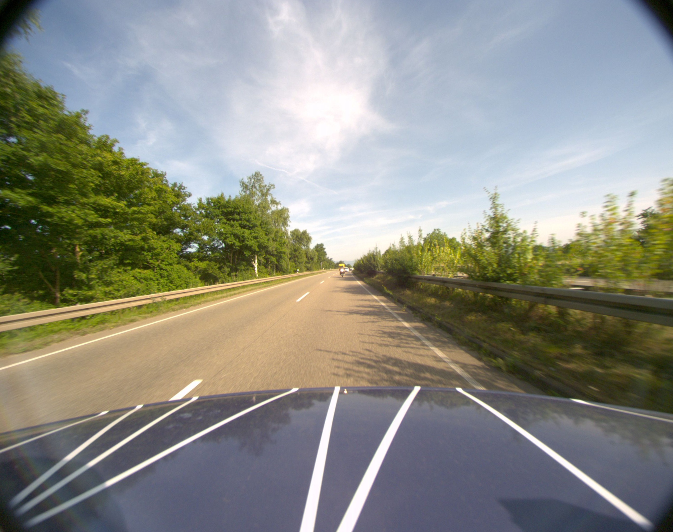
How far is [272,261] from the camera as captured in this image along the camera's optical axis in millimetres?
34930

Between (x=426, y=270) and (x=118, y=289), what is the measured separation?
44.5ft

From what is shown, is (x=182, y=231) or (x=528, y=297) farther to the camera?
(x=182, y=231)

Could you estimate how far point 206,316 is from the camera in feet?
28.2

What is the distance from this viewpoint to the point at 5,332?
4.86m

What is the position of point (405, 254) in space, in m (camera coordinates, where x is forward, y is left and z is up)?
(12.20, -3.52, 0.71)

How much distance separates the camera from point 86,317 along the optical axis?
20.9 ft

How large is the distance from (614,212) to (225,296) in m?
14.9

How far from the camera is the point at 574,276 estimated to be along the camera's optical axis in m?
3.97

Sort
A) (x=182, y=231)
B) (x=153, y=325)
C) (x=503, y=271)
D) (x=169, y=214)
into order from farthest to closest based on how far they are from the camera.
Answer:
(x=182, y=231) > (x=169, y=214) > (x=153, y=325) > (x=503, y=271)

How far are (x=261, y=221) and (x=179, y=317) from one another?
16.8m

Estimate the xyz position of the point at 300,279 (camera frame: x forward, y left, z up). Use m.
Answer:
(32.91, 5.21, -1.48)

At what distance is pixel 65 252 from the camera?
9373 mm

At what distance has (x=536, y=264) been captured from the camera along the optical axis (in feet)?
16.1

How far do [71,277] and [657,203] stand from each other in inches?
619

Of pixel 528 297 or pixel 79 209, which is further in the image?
pixel 79 209

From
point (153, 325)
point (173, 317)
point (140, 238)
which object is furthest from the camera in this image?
point (140, 238)

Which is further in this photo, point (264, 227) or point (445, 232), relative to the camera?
point (445, 232)

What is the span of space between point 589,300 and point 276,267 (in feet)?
132

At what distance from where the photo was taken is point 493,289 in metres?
5.52

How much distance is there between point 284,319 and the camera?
7686 millimetres

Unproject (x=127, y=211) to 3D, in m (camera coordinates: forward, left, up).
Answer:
(11.05, 9.82, 2.67)

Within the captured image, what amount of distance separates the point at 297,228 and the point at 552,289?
201ft
